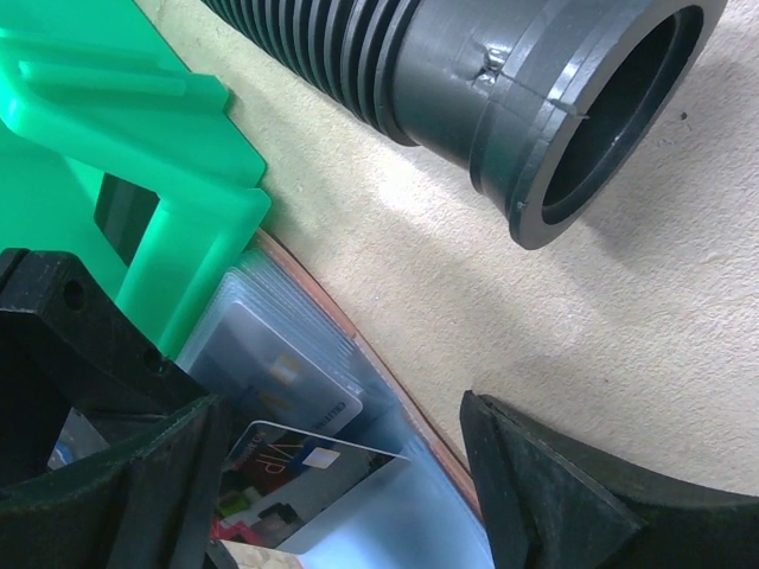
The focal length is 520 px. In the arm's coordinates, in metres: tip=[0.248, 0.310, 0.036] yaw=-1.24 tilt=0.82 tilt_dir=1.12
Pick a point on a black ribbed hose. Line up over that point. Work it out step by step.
Black ribbed hose: at (524, 85)
Where the gripper would land: (397, 354)
Gap right in the picture: about 0.053 m
Gap up in the picture: about 0.075 m
Picture right, in the arm's axes = (cos(yaw), sin(yaw)) = (cos(-1.24), sin(-1.24)) = (0.325, -0.946)
Picture up, in the arm's axes = (-sin(yaw), cos(yaw)) = (0.946, 0.325)
Move = gap right * picture right + gap up * picture up = 0.053 * (0.325, -0.946) + 0.075 * (0.946, 0.325) = (0.088, -0.026) m
Goal = tip + move = (0.248, 0.310) + (0.088, -0.026) = (0.336, 0.284) m
Length of the move = sqrt(0.088^2 + (-0.026)^2) = 0.092 m
Lined up to begin with (within 0.02 m)? 0.092 >= 0.02, so no
